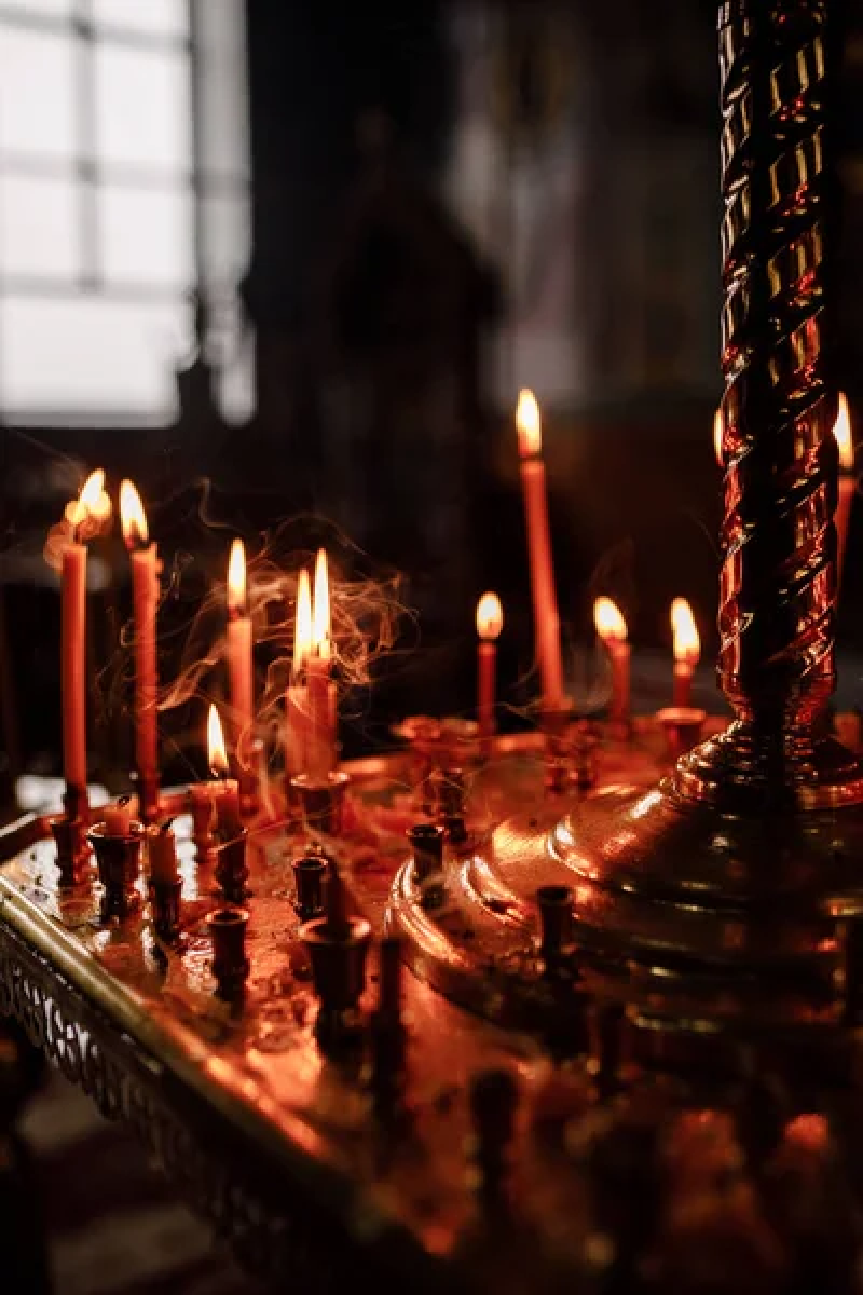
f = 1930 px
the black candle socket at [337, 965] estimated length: 5.5 cm
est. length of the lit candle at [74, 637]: 13.2 cm
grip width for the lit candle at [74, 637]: 0.9 cm
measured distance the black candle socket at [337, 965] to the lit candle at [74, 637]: 23.0 cm
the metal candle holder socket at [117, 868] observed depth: 71.1 cm
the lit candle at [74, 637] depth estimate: 78.0 cm
